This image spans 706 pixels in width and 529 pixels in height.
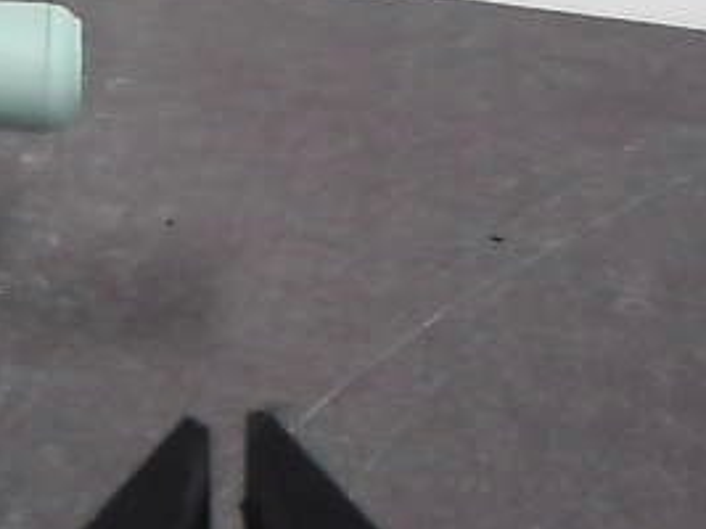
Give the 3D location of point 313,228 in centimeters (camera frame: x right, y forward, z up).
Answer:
(-1.5, 46.6, 1.4)

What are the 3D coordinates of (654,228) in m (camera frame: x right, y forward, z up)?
(0.124, 0.514, 0.016)

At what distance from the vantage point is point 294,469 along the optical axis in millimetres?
109

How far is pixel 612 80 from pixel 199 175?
0.272 metres

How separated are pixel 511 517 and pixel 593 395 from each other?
0.072 metres

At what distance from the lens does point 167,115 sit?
534mm

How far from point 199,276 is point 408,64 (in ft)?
0.827

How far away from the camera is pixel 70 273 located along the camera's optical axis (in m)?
0.412

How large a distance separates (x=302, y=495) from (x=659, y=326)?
362 millimetres

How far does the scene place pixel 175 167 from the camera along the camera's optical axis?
491 millimetres

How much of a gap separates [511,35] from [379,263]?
29.0 cm

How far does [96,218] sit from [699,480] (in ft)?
0.743

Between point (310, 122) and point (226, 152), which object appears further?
point (310, 122)

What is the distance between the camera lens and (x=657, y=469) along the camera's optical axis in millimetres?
377

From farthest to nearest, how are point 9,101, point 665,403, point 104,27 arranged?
1. point 104,27
2. point 665,403
3. point 9,101

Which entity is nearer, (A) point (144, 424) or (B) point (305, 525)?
(B) point (305, 525)

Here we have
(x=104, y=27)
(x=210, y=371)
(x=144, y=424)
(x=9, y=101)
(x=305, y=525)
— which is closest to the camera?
(x=305, y=525)

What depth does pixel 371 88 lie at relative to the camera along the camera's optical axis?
0.598 m

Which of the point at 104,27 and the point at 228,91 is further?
the point at 104,27

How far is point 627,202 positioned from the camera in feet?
1.741

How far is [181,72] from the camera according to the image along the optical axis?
578 mm

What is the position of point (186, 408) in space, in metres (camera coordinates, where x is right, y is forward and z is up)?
(-0.050, 0.361, -0.044)

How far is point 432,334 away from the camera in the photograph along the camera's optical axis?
41.8 centimetres
